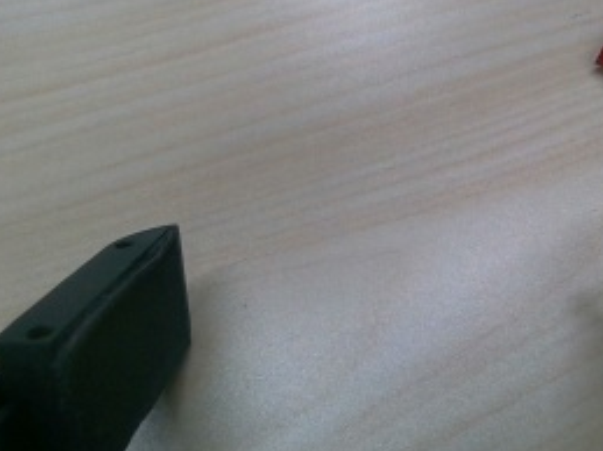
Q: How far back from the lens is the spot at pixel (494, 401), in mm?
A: It's 93 millimeters away.
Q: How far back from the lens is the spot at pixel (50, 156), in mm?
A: It's 128 millimeters away.
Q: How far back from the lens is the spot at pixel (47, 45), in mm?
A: It's 146 millimeters away.
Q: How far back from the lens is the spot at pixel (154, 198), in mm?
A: It's 120 millimeters away.
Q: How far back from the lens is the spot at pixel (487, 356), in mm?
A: It's 97 millimeters away.
